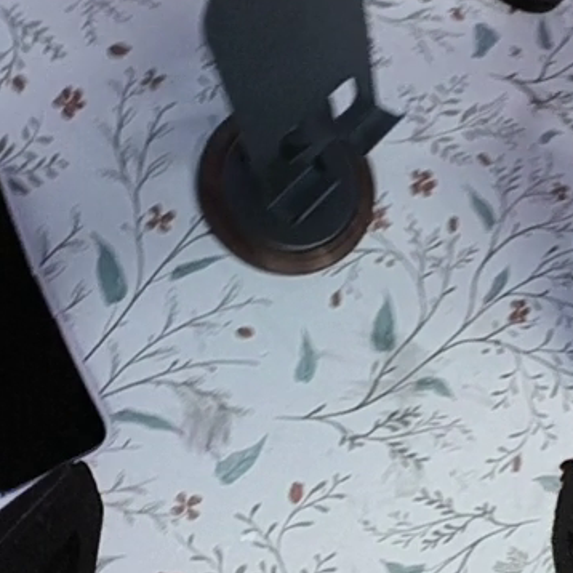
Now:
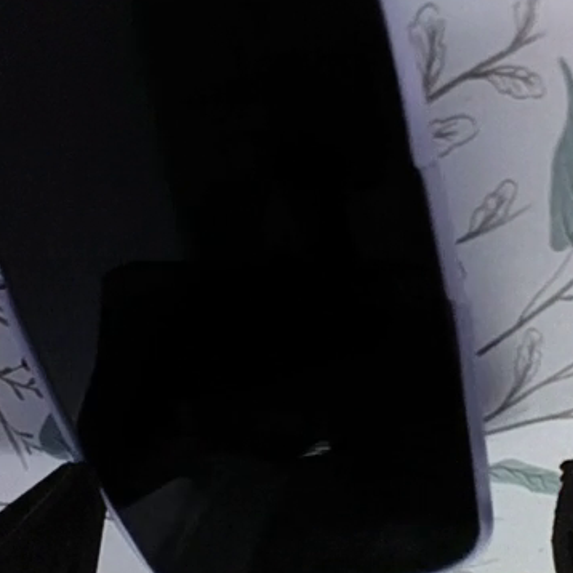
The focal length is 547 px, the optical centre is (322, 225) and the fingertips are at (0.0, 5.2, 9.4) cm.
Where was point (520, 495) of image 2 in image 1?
[144, 430]
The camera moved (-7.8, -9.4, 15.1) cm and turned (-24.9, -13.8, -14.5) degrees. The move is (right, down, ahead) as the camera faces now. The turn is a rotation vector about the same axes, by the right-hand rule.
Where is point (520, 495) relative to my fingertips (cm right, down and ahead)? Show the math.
Same point in image 1: (144, 430)
Lens distortion: significant, but it mostly cancels in the depth
Corrected for the turn = (144, 430) rotated by (24.9, 13.8, 14.5) degrees = (275, 151)
Shift in y = 151 - 495 = -344 px
Pixels from centre = 151 - 225 = -74 px
Depth = (focal length × move down - pixels from centre × move ahead) / shift = (547 × (-9.4) - (-74) × 15.1) / (-344) = (-5141.8 - (-1117.4)) / (-344) = -4024.4 / (-344) = 11.7 cm
Right of the camera ≈ 4.9 cm
Down from the camera ≈ 6.6 cm
Offset = (right, down, depth) - fingertips = (4.9, 6.6, 11.7) - (0.0, 5.2, 9.4) = (4.9, 1.4, 2.3) cm
Between the fingers? no
